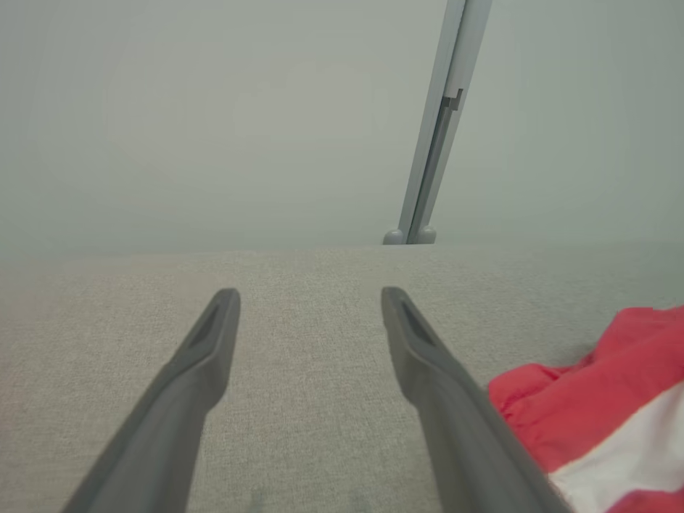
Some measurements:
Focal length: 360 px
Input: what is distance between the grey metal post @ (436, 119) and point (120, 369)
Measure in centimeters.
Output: About 61.5 centimeters.
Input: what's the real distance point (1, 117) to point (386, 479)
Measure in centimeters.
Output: About 65.5 centimeters.
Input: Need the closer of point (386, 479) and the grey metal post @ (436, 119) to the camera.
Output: Point (386, 479).
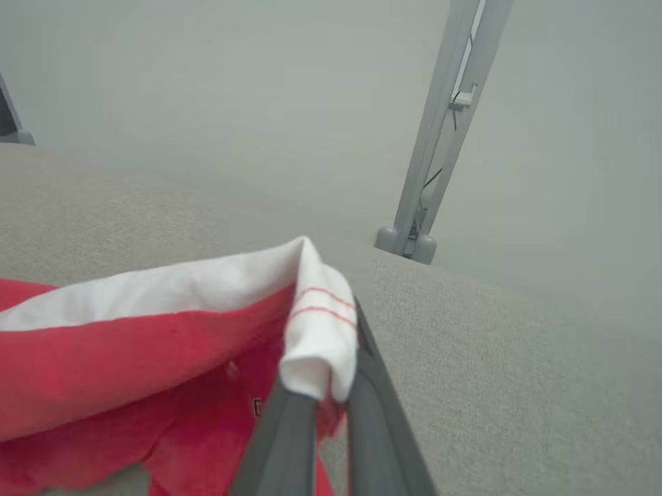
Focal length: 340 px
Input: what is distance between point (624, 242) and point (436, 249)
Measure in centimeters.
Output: About 29.1 centimeters.
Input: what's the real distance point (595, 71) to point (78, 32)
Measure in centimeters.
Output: About 88.8 centimeters.
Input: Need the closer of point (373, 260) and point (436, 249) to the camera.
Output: Point (373, 260).
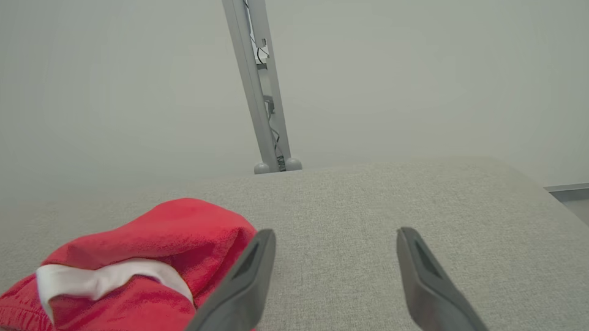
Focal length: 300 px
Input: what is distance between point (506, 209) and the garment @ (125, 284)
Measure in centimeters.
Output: About 36.3 centimeters.
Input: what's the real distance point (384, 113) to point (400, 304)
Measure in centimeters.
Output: About 54.6 centimeters.
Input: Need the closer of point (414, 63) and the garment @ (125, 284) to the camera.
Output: The garment @ (125, 284).
